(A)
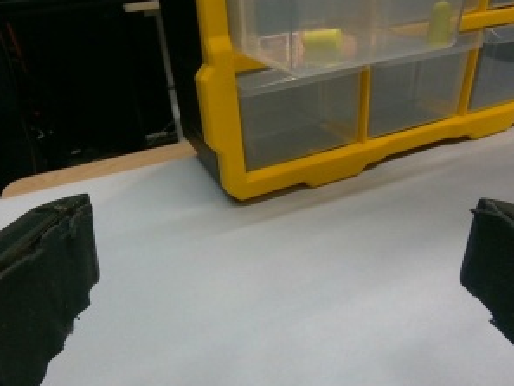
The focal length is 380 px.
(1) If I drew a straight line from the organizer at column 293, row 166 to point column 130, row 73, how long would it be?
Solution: ~57.1 inches
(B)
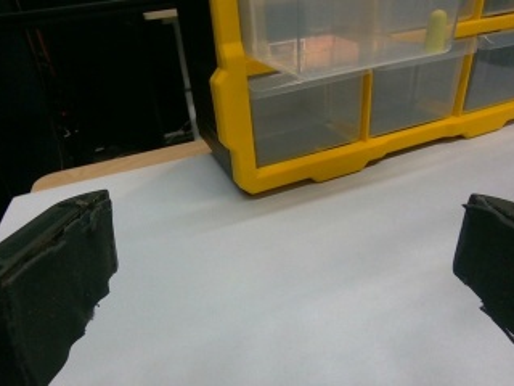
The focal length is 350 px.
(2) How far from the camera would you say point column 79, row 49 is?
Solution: ~62.7 inches
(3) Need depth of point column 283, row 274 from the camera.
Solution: ~9.4 inches
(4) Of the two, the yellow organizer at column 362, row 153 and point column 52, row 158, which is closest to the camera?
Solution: The yellow organizer at column 362, row 153
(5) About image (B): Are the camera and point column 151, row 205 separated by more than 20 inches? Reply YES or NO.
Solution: NO
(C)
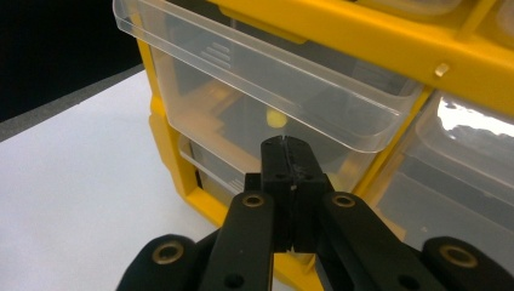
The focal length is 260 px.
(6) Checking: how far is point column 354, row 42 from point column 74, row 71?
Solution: ~49.5 inches
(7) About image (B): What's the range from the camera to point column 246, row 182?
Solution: ~12.0 inches
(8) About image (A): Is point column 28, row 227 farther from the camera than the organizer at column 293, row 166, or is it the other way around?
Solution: The organizer at column 293, row 166
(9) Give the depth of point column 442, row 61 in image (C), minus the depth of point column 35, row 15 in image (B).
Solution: -31.6 inches
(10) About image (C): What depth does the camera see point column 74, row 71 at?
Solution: ~41.2 inches
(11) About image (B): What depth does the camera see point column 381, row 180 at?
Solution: ~13.0 inches
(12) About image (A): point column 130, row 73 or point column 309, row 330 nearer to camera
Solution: Point column 309, row 330
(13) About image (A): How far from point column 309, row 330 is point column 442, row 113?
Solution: ~10.9 inches
